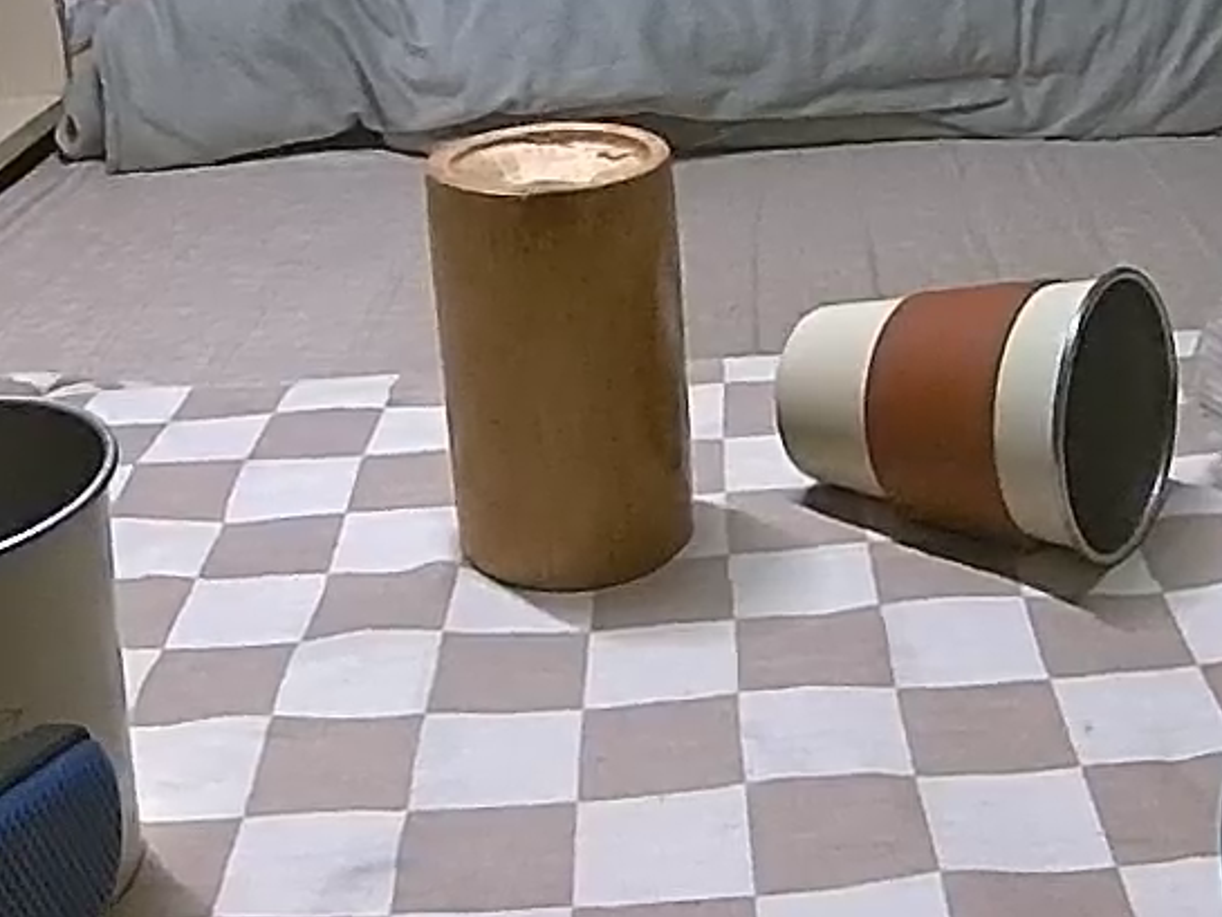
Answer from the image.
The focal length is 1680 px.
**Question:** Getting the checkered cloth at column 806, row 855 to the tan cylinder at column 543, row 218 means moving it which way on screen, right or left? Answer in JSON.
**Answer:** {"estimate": "left"}

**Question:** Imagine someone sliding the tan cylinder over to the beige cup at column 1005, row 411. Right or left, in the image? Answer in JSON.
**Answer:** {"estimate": "right"}

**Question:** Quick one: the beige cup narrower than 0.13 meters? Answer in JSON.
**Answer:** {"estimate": true}

